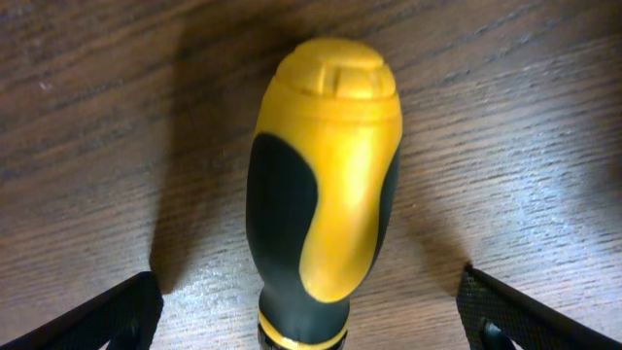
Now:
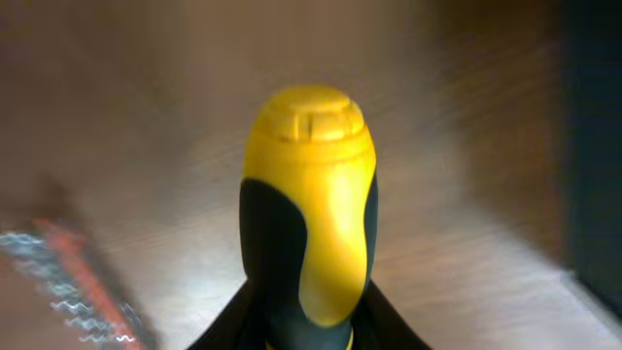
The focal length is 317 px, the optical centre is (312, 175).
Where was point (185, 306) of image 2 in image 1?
out of view
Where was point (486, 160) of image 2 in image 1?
out of view
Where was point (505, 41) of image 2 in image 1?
out of view
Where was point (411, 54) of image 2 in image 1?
out of view
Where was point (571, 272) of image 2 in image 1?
out of view
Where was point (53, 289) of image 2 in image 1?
out of view
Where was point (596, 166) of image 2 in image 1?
out of view
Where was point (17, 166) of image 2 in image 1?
out of view
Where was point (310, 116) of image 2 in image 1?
moved
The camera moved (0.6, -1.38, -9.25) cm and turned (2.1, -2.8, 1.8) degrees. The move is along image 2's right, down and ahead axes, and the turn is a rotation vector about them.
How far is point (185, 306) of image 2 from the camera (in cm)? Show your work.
Match in image 1: out of view, so can't triangulate
Depth by eye ≈ 20.8 cm
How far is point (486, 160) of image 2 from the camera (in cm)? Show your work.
Match in image 1: out of view, so can't triangulate
Depth by eye ≈ 16.1 cm
